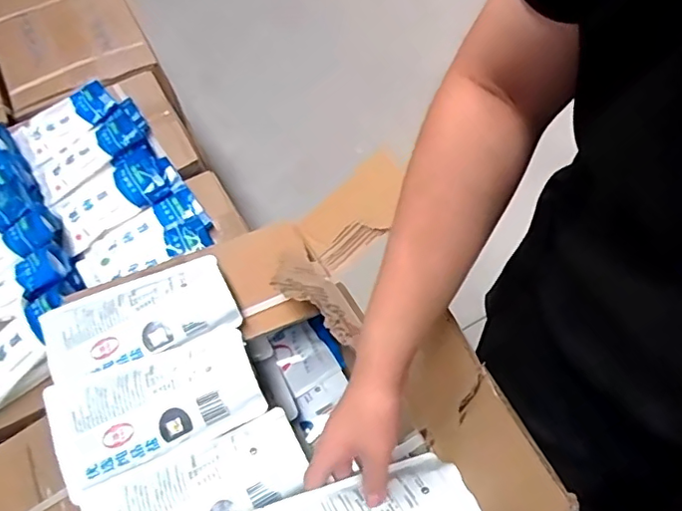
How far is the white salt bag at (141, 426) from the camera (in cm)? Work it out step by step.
Opposite edges: (54, 451), (255, 376)
True size ≈ 21.8 cm
Size in the image = √((255 - 54)² + (451 - 376)²) = 215 px
Focal length ≈ 560 px
Depth = focal length × true size / size in the image = 560 × 21.8 / 215 = 56.8 cm
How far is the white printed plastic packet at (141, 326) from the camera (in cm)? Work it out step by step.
Opposite edges: (45, 349), (229, 288)
True size ≈ 21.4 cm
Size in the image = √((229 - 45)² + (349 - 288)²) = 194 px
Depth = focal length × true size / size in the image = 560 × 21.4 / 194 = 61.8 cm
